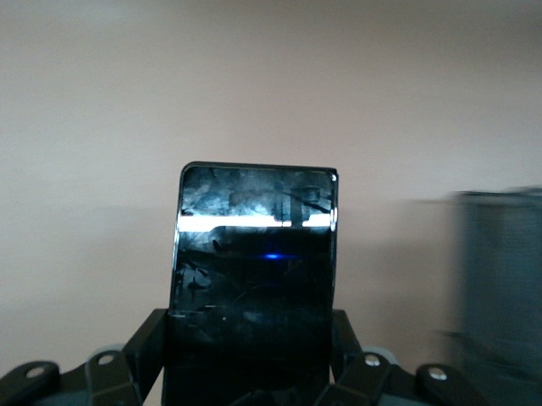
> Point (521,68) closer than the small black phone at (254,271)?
No
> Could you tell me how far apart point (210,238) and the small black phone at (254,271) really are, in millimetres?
24 mm
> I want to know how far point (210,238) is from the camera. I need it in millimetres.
147 mm
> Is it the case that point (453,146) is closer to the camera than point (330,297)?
No
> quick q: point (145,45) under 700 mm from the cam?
Yes
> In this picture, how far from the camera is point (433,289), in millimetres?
313 mm
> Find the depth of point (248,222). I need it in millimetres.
148 mm
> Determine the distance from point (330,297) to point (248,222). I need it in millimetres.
50 mm
